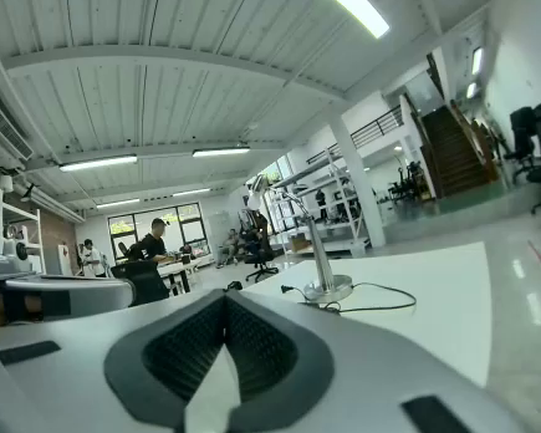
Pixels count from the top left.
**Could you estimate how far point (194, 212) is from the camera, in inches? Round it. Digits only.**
186

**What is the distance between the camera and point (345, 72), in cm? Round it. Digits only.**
251

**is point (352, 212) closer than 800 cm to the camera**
yes

